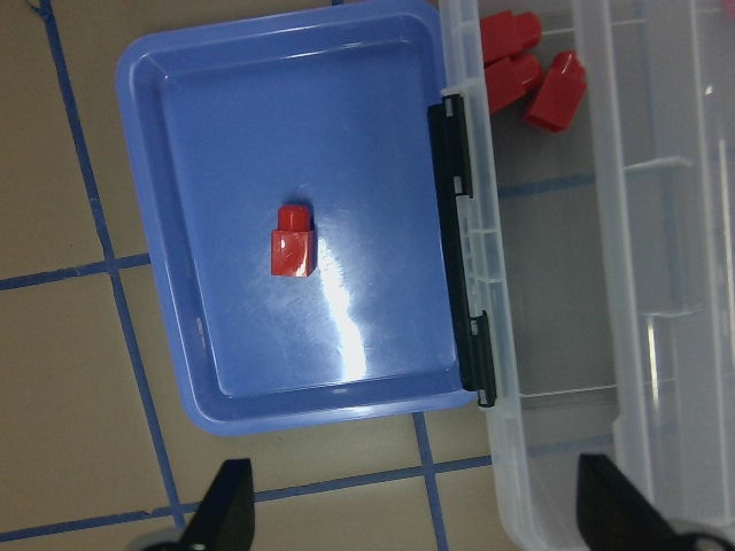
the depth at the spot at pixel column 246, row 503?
5.5 in

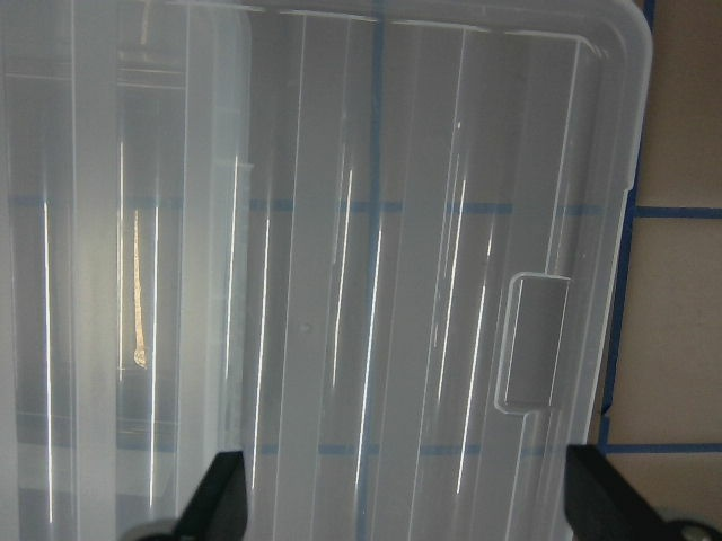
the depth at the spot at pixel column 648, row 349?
20.1 in

